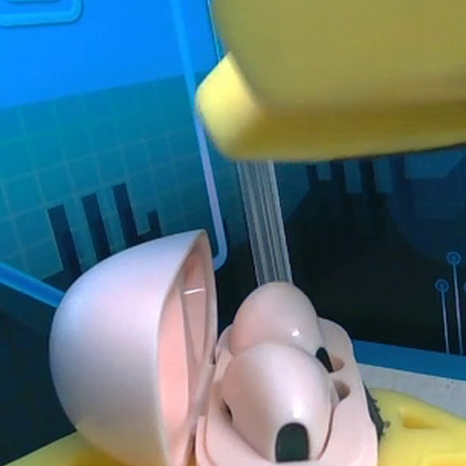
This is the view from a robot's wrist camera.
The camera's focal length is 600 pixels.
the earbud located at (277, 399) width, estimated (metres) = 0.013
